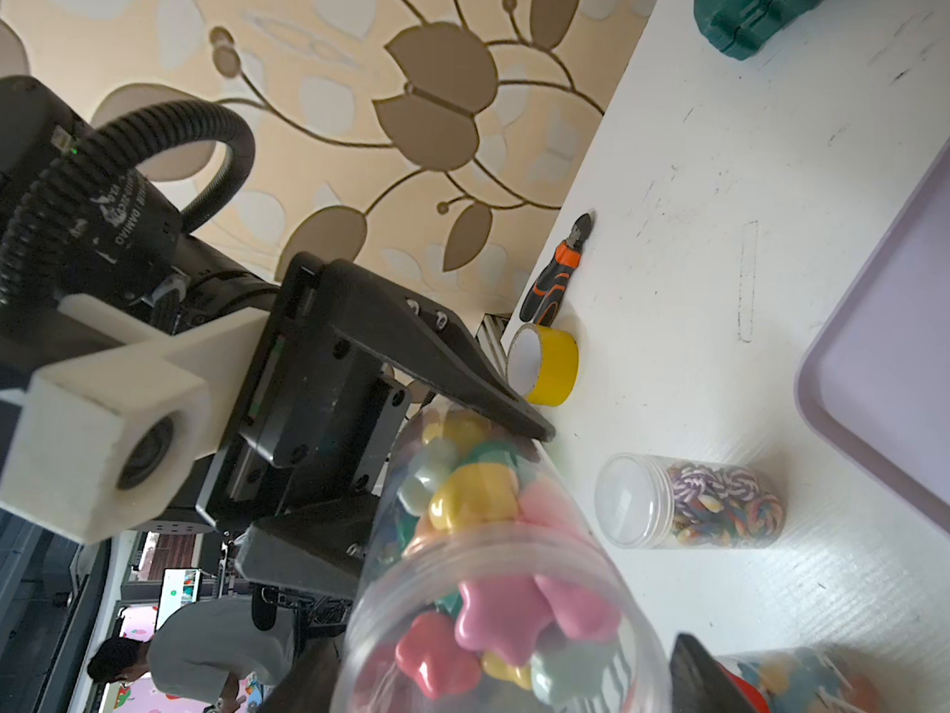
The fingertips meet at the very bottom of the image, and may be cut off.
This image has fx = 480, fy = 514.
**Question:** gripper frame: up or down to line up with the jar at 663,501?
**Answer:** Down

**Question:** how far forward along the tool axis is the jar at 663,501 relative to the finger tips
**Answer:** About 157 millimetres

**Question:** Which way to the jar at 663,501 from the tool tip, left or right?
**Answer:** Right

